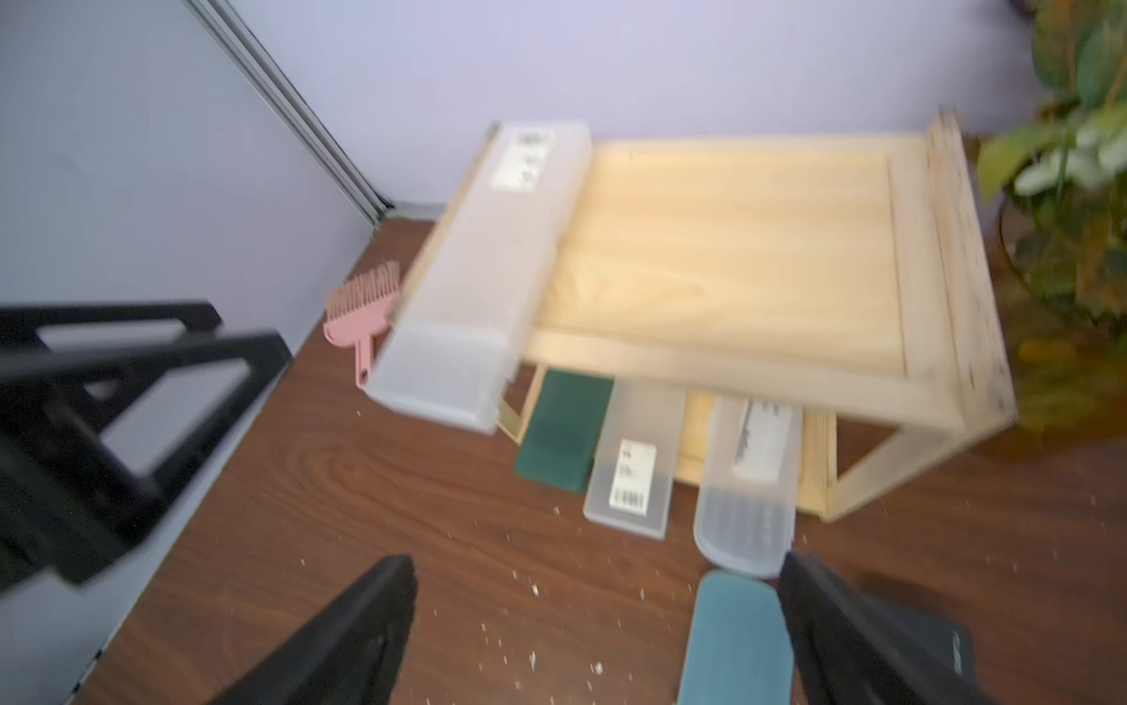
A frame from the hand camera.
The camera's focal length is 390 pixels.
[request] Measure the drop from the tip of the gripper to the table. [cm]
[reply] 30.5 centimeters
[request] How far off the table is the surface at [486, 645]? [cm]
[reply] 0.0 centimeters
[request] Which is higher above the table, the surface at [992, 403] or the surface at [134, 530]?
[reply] The surface at [134, 530]
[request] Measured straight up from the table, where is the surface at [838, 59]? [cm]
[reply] 20.2 centimeters
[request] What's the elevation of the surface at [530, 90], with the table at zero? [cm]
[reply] 19.7 centimeters
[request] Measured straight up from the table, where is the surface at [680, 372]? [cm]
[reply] 22.6 centimeters
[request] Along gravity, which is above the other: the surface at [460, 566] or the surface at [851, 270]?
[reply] The surface at [851, 270]
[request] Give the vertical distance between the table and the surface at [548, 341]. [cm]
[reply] 23.0 centimeters
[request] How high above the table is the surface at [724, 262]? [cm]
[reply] 22.7 centimeters
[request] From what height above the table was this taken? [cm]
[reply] 41.1 centimeters
